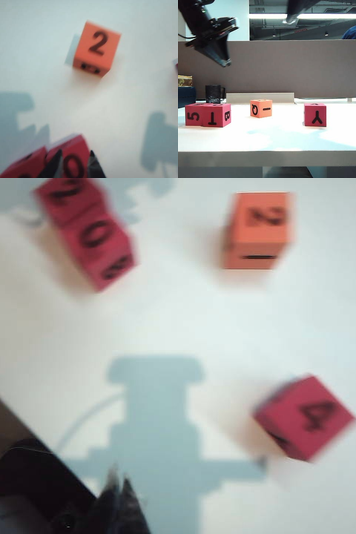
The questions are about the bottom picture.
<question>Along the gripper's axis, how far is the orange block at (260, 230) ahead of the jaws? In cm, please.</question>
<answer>Approx. 25.4 cm</answer>
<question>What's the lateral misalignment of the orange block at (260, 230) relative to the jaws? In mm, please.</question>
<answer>Right 100 mm</answer>
